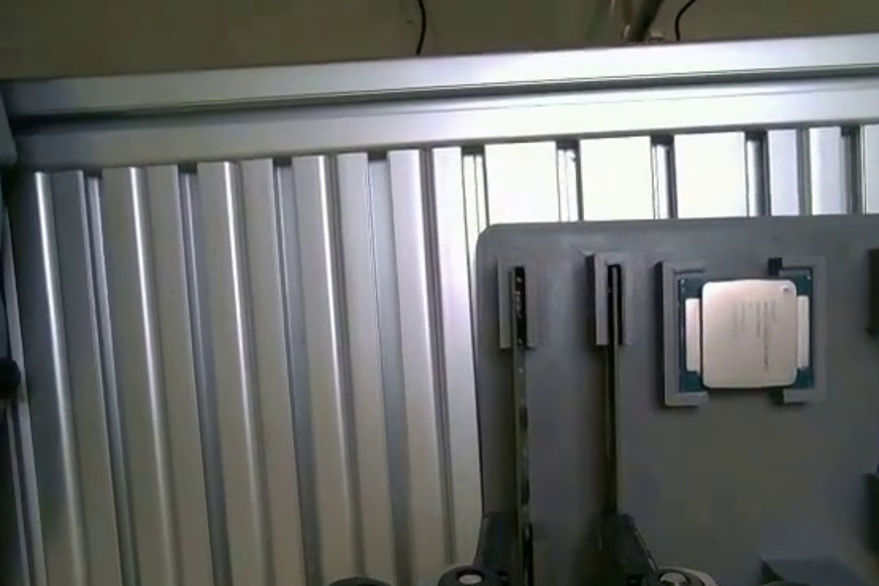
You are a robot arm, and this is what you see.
- Determine whether the processor chip is narrower than 1.5 centimetres.
- no
